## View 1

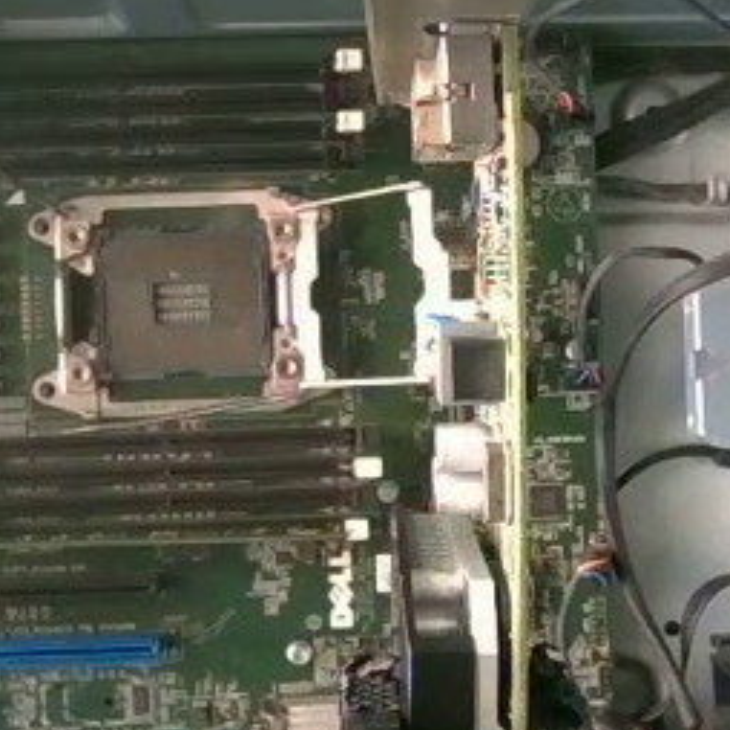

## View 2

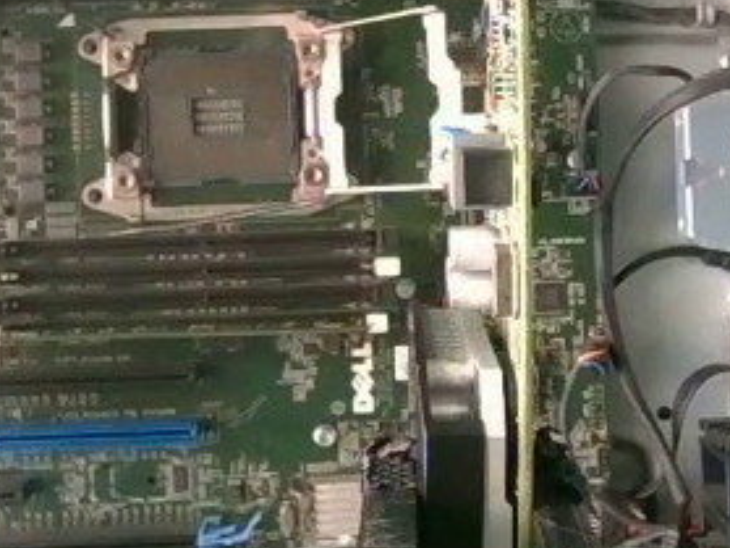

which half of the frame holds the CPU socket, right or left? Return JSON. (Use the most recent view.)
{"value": "left"}
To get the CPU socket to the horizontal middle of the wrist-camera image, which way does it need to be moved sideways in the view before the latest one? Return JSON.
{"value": "right"}
